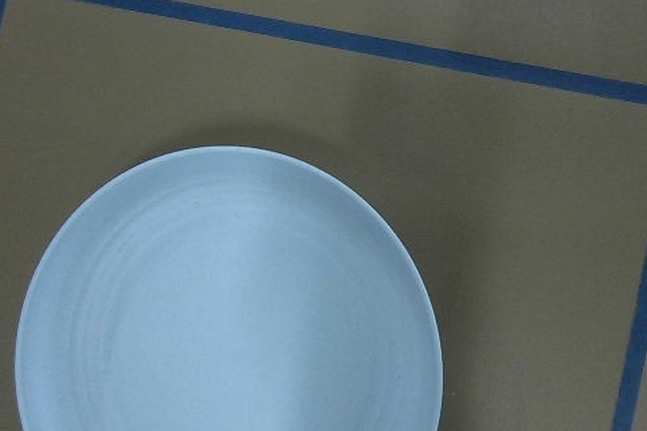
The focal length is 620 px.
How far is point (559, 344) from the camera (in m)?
0.33
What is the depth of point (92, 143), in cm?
35.8
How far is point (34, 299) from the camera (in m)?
0.33
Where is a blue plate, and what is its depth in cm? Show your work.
Location: (232, 316)
Endpoints: (22, 310), (432, 310)
Apparent size = 432 - 22 = 410 px
True size: about 22.2 cm
Distance = focal length * true size / apparent size = 620 * 22.2 / 410 = 33.6 cm
